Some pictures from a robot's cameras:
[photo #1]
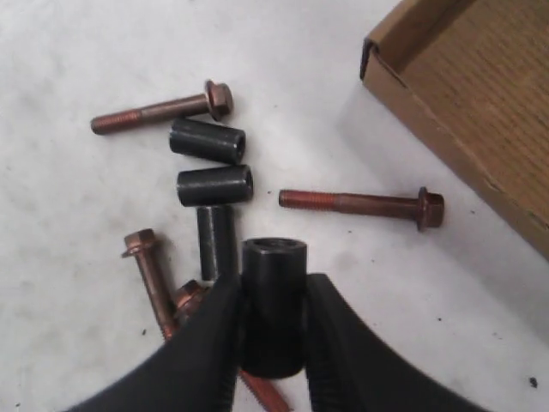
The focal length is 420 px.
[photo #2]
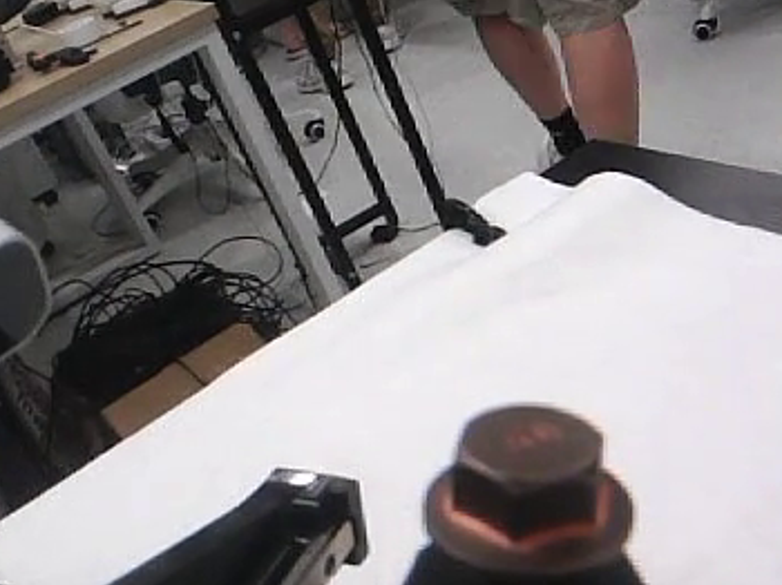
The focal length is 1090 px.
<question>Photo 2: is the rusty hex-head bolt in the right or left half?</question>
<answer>right</answer>
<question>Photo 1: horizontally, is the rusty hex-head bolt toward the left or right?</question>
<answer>left</answer>
